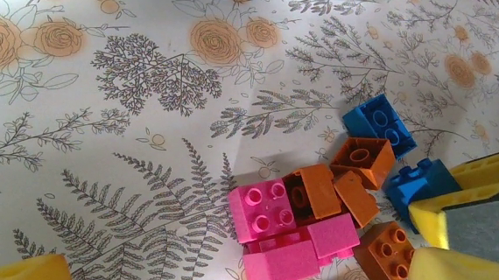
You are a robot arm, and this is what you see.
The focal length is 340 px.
- Is the magenta-pink lego near (x=259, y=206) narrow enough for a parallel gripper with a 0.02 m stroke? Return JSON.
- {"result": false}
- Relative to the magenta brick near (x=284, y=265), is the orange brick near (x=361, y=204) on the left or the right in the image? Return JSON.
- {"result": "right"}
- in this photo, which way does the orange brick near (x=361, y=204) have to slide to end up at the magenta-pink lego near (x=259, y=206): right or left? Return JSON.
- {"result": "left"}
- If the magenta-pink lego near (x=259, y=206) stays put, which way does the orange-brown brick near (x=383, y=253) go to reach it, right or left? Return JSON.
- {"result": "left"}
- To reach the orange-brown brick near (x=383, y=253) in this image, which way should the magenta-pink lego near (x=259, y=206) go vertically? Return JSON.
- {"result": "down"}
- To place the magenta brick near (x=284, y=265) at the orange brick near (x=361, y=204), would a person move it down or up in the picture? Return JSON.
- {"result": "up"}
